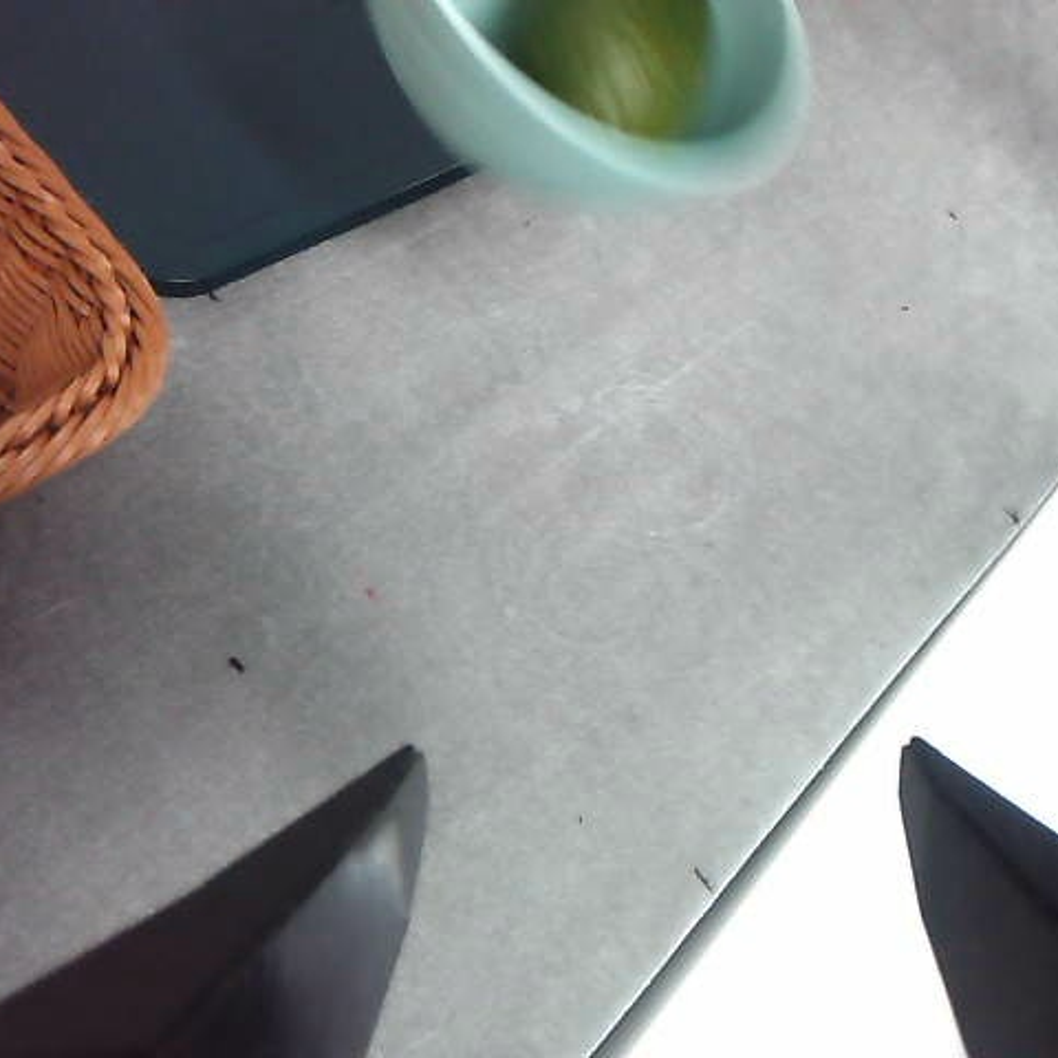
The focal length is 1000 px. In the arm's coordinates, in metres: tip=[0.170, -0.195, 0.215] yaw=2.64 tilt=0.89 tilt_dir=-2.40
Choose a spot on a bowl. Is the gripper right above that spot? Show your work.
Bowl: pixel (605, 155)
Where the gripper would land: (417, 923)
Error right in the image ≈ 0.003 m
Error up in the image ≈ 0.153 m
Image right, in the arm's axes = (cos(yaw), sin(yaw)) = (cos(2.64), sin(2.64)) = (-0.877, 0.481)
Image up, in the arm's axes = (-sin(yaw), cos(yaw)) = (-0.481, -0.877)
Move = error right * image right + error up * image up = 0.003 * (-0.877, 0.481) + 0.153 * (-0.481, -0.877) = (-0.076, -0.133) m
Goal = tip + move = (0.170, -0.195) + (-0.076, -0.133) = (0.094, -0.328) m
Distance to move = sqrt((-0.076)^2 + (-0.133)^2) = 0.153 m
Lined up (within 0.02 m)? 0.153 >= 0.02, so no
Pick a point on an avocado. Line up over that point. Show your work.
Avocado: pixel (618, 58)
Where the gripper would land: (417, 923)
Error right in the image ≈ 0.010 m
Error up in the image ≈ 0.205 m
Image right, in the arm's axes = (cos(yaw), sin(yaw)) = (cos(2.64), sin(2.64)) = (-0.877, 0.481)
Image up, in the arm's axes = (-sin(yaw), cos(yaw)) = (-0.481, -0.877)
Move = error right * image right + error up * image up = 0.010 * (-0.877, 0.481) + 0.205 * (-0.481, -0.877) = (-0.107, -0.175) m
Goal = tip + move = (0.170, -0.195) + (-0.107, -0.175) = (0.063, -0.370) m
Distance to move = sqrt((-0.107)^2 + (-0.175)^2) = 0.205 m
Lined up before moving (within 0.02 m)? 0.205 >= 0.02, so no
